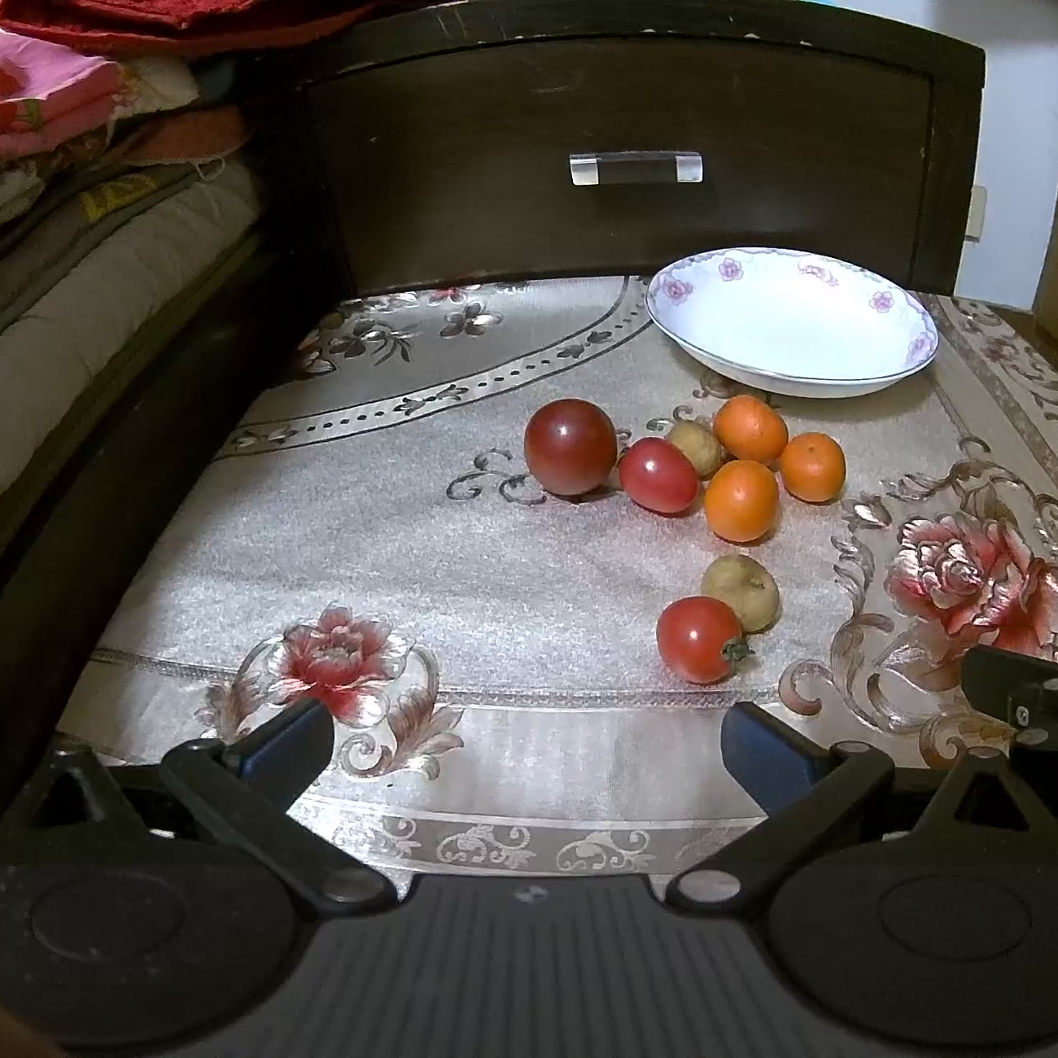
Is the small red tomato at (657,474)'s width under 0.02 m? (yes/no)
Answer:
No.
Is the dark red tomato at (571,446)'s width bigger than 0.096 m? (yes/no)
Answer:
No.
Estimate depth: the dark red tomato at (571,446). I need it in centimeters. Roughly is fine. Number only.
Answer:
24
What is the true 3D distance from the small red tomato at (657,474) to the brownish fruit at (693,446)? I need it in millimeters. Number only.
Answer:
27
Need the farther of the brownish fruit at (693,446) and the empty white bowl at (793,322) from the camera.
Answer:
empty white bowl
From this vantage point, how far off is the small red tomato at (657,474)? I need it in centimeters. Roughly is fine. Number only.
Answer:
24
